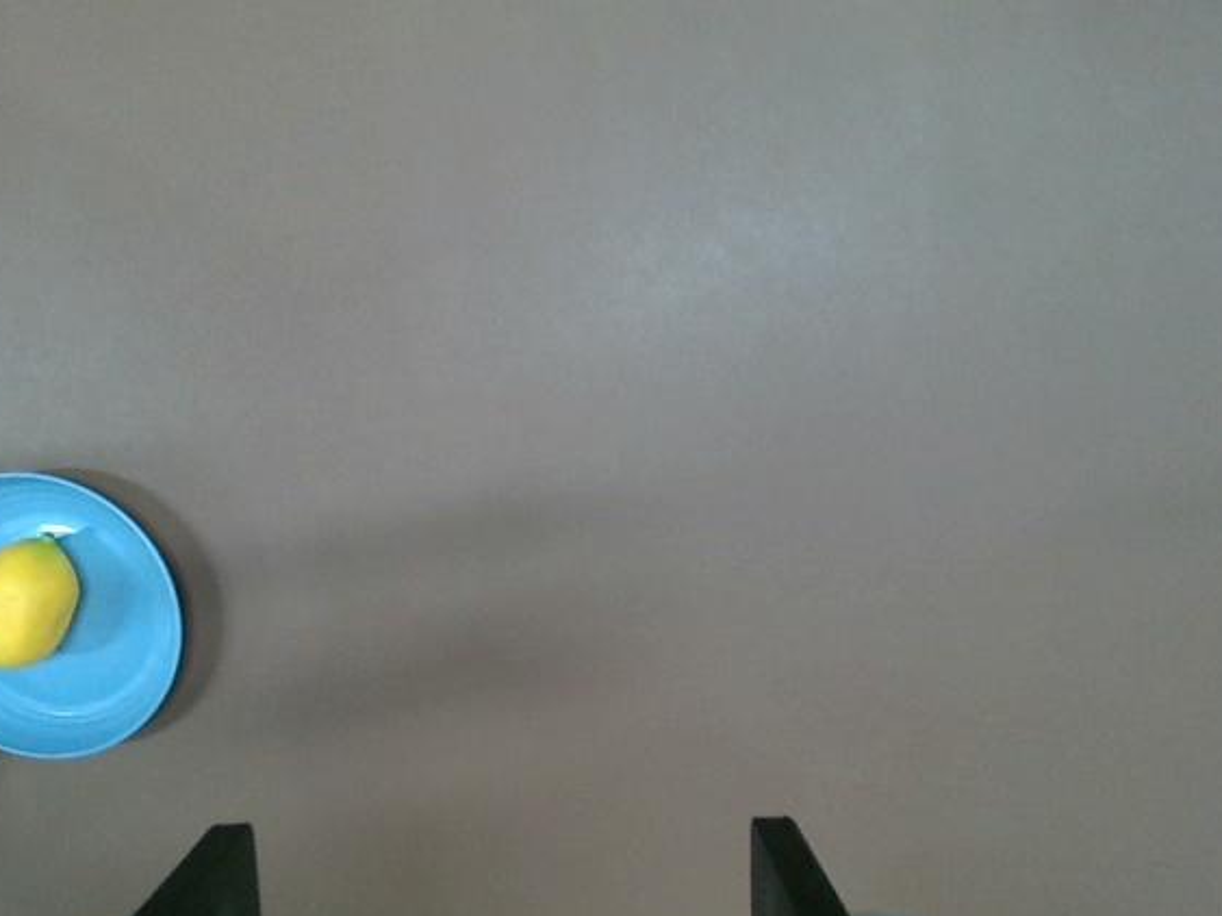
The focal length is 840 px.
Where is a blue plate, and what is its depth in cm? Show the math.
Location: (72, 704)
Edge pixels: (35, 474), (35, 756)
Size in the image = 756 − 474 = 282 px
True size ≈ 19.5 cm
Distance from the camera = focal length × true size ÷ size in the image = 840 × 19.5 ÷ 282 = 58.1 cm
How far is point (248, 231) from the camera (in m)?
0.522
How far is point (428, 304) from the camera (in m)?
0.527
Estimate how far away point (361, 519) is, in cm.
55.5
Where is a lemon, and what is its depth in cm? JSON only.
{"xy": [16, 608], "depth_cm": 51.3}
